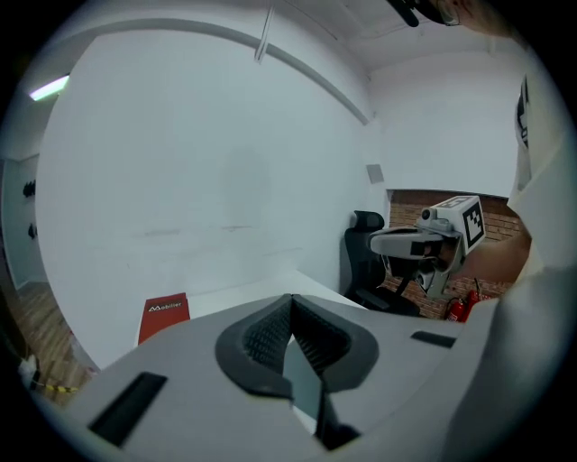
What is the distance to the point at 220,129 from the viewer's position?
1.486ft

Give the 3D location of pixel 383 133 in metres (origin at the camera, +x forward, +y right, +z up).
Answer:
(1.097, 1.009, 1.037)

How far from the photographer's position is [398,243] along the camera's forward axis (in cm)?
15.6

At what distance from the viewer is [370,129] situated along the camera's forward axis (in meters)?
1.101

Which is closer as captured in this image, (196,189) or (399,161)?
(196,189)

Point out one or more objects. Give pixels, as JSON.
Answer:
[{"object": "red notebook", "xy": [164, 317]}]

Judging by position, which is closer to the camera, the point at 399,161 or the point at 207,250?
the point at 207,250

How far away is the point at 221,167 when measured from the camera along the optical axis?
0.492 meters

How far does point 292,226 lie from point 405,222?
1.301 m

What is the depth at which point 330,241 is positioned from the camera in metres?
0.981

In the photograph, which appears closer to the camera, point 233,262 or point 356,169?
point 233,262

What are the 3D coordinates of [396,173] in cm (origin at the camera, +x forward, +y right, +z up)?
(109.1, 106.4, 56.1)

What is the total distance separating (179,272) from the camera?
1.471ft

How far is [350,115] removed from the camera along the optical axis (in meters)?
0.959

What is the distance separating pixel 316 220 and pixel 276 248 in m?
0.329

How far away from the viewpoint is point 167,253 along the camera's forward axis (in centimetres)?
41.4

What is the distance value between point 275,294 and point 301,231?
384 mm

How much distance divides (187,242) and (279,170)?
0.526 meters
